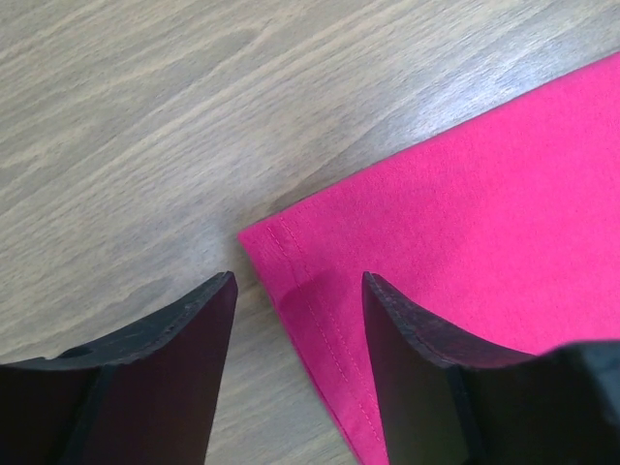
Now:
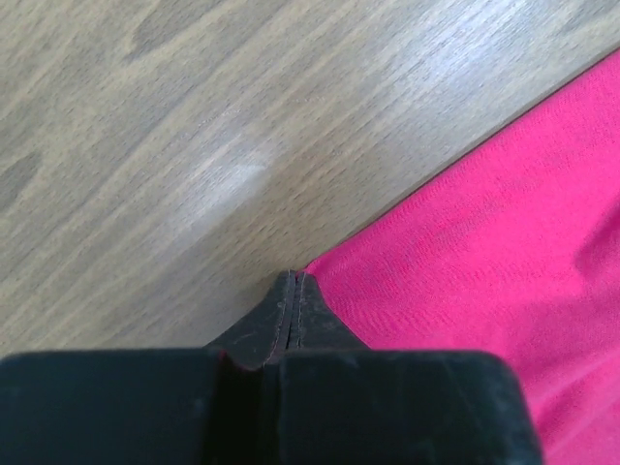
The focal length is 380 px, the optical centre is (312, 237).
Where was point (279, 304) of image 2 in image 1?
on the gripper
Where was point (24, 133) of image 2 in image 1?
[163, 261]
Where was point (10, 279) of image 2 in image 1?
hidden
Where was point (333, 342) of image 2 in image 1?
on the gripper
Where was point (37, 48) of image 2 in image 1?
[192, 202]
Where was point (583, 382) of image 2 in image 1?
out of view
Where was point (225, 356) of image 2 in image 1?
on the gripper
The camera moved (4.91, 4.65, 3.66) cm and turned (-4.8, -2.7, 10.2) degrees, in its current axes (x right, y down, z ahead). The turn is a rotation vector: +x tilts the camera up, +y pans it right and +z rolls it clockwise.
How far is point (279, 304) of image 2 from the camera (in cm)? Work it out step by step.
Match in image 1: it moves with the camera, so can't triangulate
Depth ≈ 10.5 cm
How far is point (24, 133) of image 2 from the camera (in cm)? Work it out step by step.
Match in image 1: (163, 261)
Lens distortion: small
With the camera's turn undone = (163, 261) rotated by (4.8, 2.7, -10.2) degrees = (187, 253)
Shift in x = 187 - 24 = 163 px
Pixels from centre = 187 - 312 = -125 px
Depth = (focal length · move right - pixels from centre · move ahead) / shift = (380 · 4.91 - (-125) · 3.66) / 163 = (1865.8 - (-457.5)) / 163 = 2323.3 / 163 = 14.3 cm
